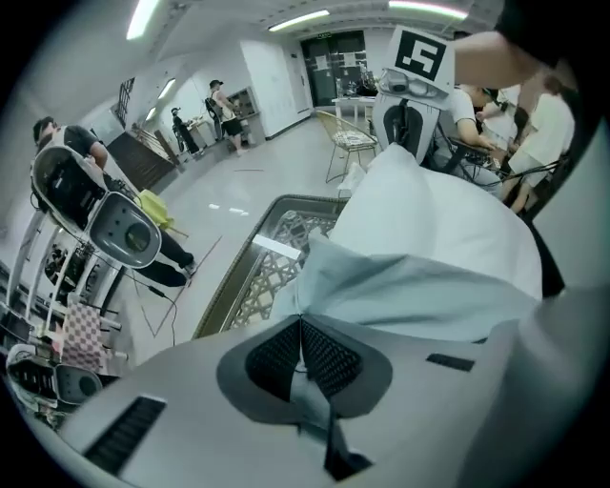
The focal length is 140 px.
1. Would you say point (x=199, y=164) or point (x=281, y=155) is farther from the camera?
Point (x=199, y=164) is more distant.
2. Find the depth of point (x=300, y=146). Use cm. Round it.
Looks like 232 centimetres.
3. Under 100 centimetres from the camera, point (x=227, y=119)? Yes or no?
No.
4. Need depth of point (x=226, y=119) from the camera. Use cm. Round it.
Around 213 centimetres.
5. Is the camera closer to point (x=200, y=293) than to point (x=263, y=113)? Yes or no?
Yes.
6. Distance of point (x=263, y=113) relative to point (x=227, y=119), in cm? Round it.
approx 81 centimetres
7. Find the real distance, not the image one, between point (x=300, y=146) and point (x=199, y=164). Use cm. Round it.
Roughly 264 centimetres.
